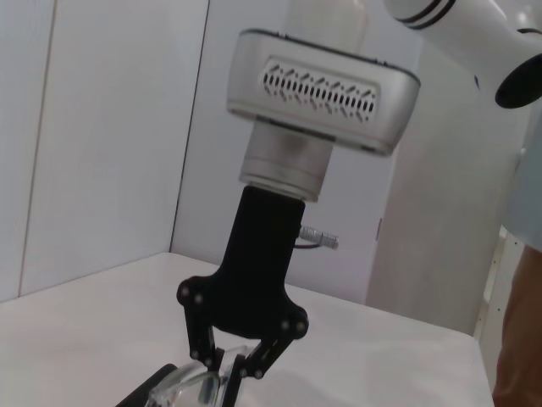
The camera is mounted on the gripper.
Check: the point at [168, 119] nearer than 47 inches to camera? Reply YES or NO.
YES
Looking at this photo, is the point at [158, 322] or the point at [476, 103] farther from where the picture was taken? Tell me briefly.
The point at [476, 103].
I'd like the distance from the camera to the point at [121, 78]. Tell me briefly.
Roughly 29.7 inches from the viewpoint.
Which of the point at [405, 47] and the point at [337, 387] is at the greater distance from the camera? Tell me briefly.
The point at [405, 47] is the farther one.
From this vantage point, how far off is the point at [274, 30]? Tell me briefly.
Somewhere near 37.8 inches.
